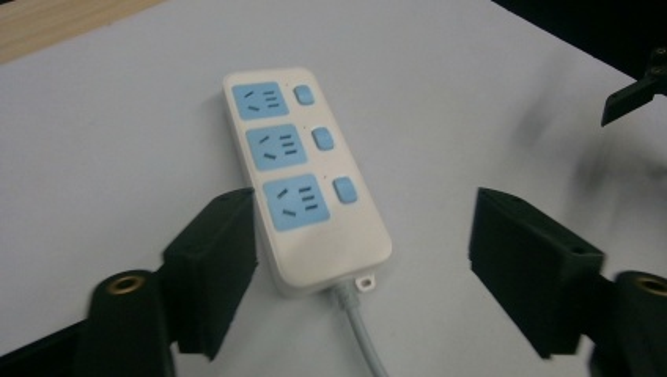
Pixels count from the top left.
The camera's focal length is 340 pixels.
the spot at x=269, y=300 depth from viewpoint = 20.4 cm
the spot at x=409, y=110 distance to camera = 31.1 cm
the spot at x=628, y=120 compared to the spot at x=534, y=148, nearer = the spot at x=534, y=148
